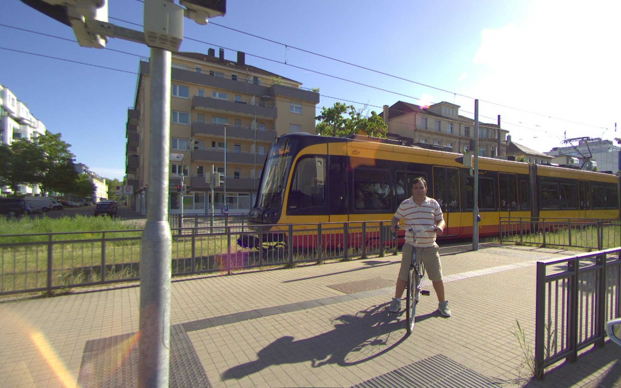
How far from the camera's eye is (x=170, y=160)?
111 feet

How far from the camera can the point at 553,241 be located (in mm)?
10426

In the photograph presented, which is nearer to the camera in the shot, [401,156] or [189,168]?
[401,156]

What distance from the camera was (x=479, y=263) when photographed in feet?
22.7

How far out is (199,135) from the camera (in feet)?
116

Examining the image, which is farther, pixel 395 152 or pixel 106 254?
pixel 395 152

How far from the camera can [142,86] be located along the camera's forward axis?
173 cm

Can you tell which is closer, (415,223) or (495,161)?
(415,223)

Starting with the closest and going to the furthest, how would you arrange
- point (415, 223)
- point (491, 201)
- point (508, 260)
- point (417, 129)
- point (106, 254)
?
point (415, 223) < point (508, 260) < point (106, 254) < point (491, 201) < point (417, 129)

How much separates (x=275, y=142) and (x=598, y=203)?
2102 centimetres

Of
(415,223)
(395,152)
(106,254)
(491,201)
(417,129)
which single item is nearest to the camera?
(415,223)

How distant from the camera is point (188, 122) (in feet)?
114

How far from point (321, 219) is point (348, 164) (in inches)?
68.8

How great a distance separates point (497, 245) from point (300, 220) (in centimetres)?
616

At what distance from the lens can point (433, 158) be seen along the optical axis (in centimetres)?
1107

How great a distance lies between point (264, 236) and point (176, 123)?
30.7 m

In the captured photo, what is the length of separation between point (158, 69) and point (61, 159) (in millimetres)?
72326

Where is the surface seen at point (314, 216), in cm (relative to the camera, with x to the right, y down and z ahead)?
(5, 50, 845)

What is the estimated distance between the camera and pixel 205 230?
6.36m

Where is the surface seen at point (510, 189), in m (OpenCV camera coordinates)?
(8.75, -0.30, 14.12)

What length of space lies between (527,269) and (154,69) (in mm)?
7269

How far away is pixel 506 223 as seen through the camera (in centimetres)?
1350

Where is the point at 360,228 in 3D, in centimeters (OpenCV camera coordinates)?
(127, 82, 844)
